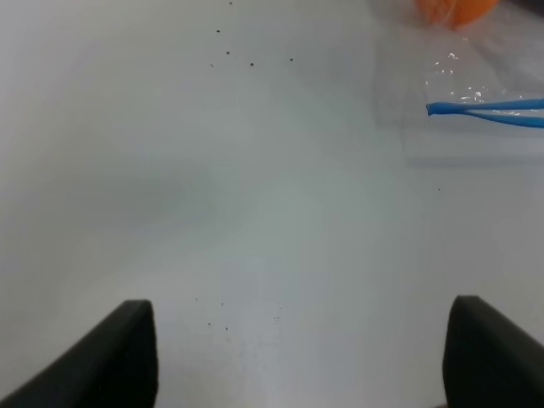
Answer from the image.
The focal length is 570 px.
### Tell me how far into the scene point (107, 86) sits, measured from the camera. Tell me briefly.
Along the camera's viewing axis, point (107, 86) is 0.489 m out.

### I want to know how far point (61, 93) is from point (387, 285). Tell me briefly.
The estimated distance from point (387, 285) to point (61, 93) is 0.309 m.

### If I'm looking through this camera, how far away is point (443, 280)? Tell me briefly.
Along the camera's viewing axis, point (443, 280) is 0.390 m out.

